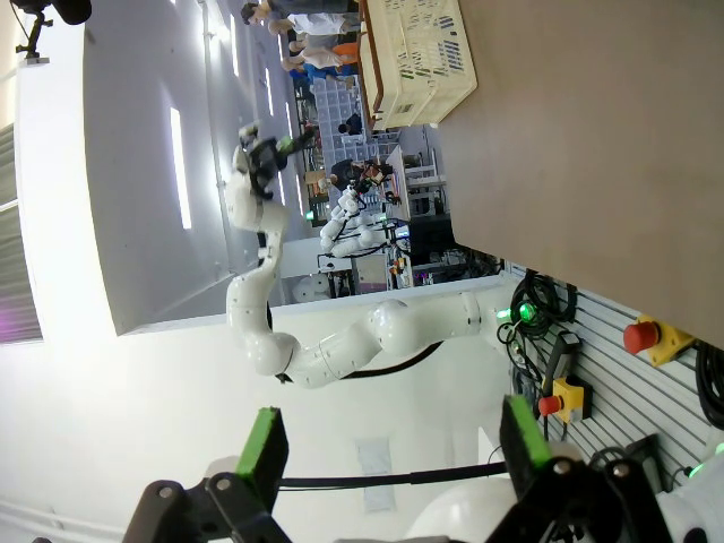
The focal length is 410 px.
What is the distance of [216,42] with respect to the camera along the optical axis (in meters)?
4.421

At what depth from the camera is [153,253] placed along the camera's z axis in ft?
9.511

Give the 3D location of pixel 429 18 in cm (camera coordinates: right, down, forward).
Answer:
(14.7, -54.1, 71.9)

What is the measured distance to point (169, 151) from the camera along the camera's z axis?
10.648 feet

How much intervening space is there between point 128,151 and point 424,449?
286.2 cm

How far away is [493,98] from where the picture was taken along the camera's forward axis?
0.689 meters

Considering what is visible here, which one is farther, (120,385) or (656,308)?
(120,385)

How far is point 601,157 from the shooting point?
0.406m

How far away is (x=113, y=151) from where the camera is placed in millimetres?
2356

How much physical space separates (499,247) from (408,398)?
5.032 ft

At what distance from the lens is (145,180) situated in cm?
282.1

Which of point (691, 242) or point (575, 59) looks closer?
point (691, 242)

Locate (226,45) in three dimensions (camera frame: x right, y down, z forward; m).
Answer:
(-1.819, -3.230, 4.801)

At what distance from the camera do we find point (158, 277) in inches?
117.00

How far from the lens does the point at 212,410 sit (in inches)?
87.68

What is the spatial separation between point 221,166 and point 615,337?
189.10 inches

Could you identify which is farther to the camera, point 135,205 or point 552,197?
point 135,205

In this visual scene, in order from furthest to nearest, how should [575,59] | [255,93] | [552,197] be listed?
[255,93] > [552,197] > [575,59]

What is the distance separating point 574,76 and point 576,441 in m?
0.736

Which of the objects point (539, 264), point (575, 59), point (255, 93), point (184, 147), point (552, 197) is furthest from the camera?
point (255, 93)

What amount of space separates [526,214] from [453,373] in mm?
1634

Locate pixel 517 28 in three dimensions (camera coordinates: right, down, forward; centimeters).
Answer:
(24.9, -39.2, 52.0)

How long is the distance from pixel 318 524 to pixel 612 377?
2.238 metres
